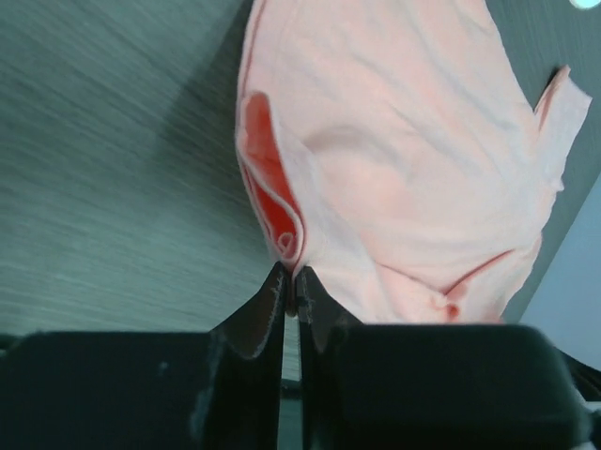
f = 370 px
**Question:** So how far away from us is the surface at [186, 144] in this picture? A rough figure will do.
**Answer:** It's 8 inches away.

**Question:** How distant is the surface at [525, 91] from the surface at [485, 341]? A rough figure will do.
**Answer:** I get 20 inches.

**Question:** I'm trying to figure out how much farther back the surface at [103, 232] is than the surface at [422, 419]. Any idea? A rough figure will do.
**Answer:** The surface at [103, 232] is farther by 7 inches.

**Question:** How far is the surface at [339, 127] from me, looking through this camera? A rough figure will do.
**Answer:** It's roughly 11 inches from the lens.

**Question:** Let me know the depth of the surface at [411, 220]. A rough figure will do.
**Answer:** It's about 14 inches away.

